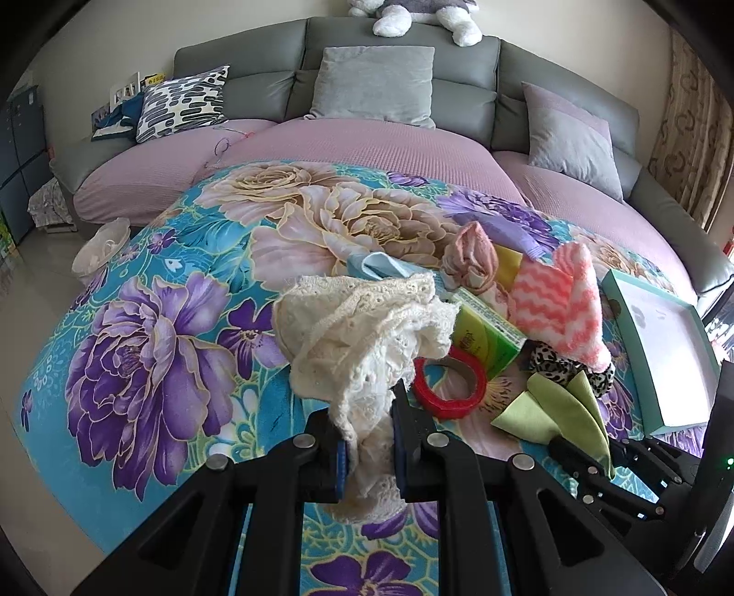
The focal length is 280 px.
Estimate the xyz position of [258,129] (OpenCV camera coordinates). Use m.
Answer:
(-0.360, -0.627, 0.750)

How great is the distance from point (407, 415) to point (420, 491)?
0.030m

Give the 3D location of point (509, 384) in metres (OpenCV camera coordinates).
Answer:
(0.116, 0.056, 0.203)

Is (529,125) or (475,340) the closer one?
(475,340)

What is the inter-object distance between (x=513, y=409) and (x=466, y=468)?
130 mm

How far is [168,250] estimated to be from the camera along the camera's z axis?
263 mm

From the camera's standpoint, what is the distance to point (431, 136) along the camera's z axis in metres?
0.647

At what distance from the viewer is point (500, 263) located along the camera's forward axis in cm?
23.5

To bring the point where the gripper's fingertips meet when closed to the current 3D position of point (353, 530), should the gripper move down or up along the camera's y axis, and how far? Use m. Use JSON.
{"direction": "down", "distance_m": 0.091}

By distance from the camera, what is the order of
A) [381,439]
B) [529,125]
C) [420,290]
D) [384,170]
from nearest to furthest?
[381,439]
[420,290]
[384,170]
[529,125]

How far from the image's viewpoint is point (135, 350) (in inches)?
7.18

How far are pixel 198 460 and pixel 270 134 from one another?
74.5 centimetres

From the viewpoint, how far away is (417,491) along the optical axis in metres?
0.065

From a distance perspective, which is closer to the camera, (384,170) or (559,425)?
(559,425)

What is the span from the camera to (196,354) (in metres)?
0.193

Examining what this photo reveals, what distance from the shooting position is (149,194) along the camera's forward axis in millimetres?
562

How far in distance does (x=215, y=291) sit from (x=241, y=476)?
214 millimetres

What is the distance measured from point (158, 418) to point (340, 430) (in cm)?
16.0

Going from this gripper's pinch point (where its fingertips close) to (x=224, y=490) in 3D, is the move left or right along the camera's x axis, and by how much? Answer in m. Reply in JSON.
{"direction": "left", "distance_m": 0.036}

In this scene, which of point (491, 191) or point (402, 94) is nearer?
point (491, 191)

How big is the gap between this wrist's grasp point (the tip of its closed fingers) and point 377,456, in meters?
0.045

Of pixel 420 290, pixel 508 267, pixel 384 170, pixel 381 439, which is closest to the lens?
pixel 381 439

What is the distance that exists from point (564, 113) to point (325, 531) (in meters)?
1.164

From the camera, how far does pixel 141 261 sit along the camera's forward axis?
0.249 metres

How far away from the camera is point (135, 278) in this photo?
0.231m

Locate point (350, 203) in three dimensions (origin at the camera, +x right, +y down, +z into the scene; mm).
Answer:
(-19, -145, 345)

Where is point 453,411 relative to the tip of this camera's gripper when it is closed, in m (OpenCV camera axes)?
(0.059, 0.030, 0.045)
